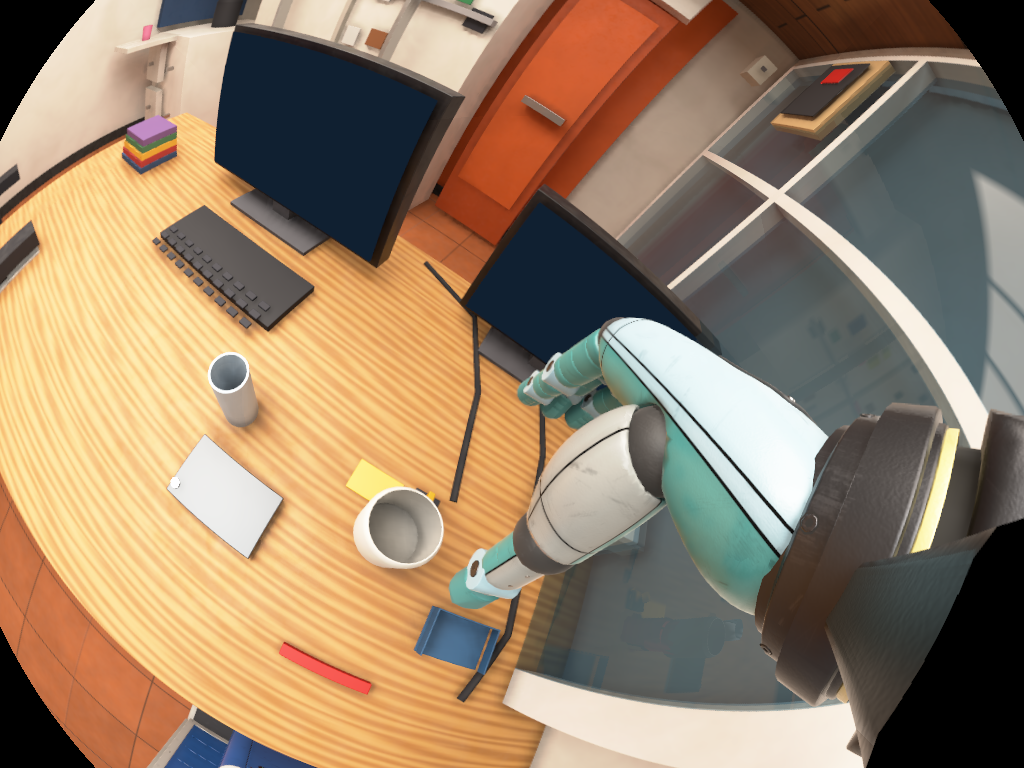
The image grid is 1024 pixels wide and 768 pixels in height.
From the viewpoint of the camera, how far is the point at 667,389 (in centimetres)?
8.4

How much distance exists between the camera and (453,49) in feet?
3.826

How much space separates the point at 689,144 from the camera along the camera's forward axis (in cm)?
165.5

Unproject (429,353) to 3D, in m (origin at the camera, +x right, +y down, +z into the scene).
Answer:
(-0.184, -0.068, 0.743)

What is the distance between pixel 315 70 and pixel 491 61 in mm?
1563

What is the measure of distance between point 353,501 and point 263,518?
0.524 feet

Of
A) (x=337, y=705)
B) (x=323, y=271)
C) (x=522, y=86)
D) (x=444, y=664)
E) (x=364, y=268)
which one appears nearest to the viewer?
(x=337, y=705)

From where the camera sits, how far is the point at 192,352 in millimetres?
441

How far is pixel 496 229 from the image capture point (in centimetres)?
227.9

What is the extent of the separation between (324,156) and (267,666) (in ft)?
3.017

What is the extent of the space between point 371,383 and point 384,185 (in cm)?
38.9

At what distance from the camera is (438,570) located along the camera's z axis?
1.726 ft

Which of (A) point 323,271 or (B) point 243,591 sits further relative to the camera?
(A) point 323,271

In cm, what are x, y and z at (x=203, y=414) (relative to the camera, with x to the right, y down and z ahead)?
(-53.2, 5.3, 41.7)

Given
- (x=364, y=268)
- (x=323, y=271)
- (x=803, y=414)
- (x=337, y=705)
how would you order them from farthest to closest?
(x=364, y=268), (x=323, y=271), (x=337, y=705), (x=803, y=414)

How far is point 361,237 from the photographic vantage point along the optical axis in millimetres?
645

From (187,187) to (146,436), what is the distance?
2.454 ft

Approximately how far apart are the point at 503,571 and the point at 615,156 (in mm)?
2514

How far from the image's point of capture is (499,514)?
2.110 ft

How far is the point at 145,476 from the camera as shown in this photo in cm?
30.8

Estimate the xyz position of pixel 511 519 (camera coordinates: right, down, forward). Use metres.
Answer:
(-0.001, 0.273, 0.651)

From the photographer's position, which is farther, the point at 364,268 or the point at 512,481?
the point at 364,268

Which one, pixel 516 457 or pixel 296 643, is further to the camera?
pixel 516 457
